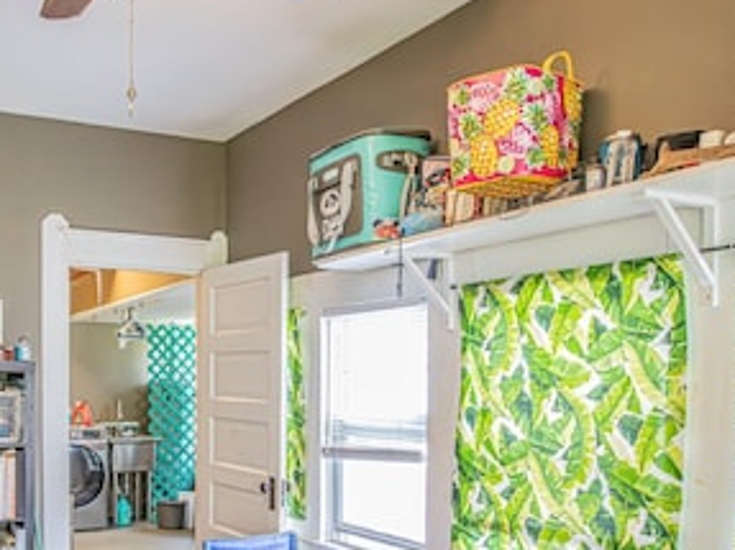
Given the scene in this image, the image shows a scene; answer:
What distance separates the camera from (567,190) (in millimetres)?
2603

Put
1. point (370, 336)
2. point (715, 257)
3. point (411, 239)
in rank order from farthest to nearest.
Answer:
point (370, 336) → point (411, 239) → point (715, 257)

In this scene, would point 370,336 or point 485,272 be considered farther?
point 370,336

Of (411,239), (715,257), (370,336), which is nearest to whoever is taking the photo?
(715,257)

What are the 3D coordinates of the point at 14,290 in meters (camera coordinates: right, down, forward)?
(-1.80, 0.08, 4.17)

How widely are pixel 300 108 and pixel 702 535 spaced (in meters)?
2.64

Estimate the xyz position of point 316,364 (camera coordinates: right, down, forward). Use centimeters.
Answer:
(-24, 41, 394)

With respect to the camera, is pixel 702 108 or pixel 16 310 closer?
pixel 702 108

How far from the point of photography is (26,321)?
4184 mm

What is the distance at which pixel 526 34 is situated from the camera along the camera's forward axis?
3.00 meters

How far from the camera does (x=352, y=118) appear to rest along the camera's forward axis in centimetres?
384

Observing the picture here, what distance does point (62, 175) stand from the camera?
437 centimetres

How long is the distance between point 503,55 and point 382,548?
2.00 metres

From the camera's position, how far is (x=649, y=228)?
2566 mm

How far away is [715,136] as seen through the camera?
7.44ft

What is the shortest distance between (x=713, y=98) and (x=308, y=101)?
82.8 inches

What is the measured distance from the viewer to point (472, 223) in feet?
9.06

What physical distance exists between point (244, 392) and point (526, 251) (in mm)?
1892

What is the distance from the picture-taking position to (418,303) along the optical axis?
3.43 m

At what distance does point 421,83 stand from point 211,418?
2124 mm

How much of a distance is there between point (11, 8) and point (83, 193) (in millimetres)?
1528

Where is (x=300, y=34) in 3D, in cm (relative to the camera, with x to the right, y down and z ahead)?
(-27, -95, 344)

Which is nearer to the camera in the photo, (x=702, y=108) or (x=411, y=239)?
(x=702, y=108)
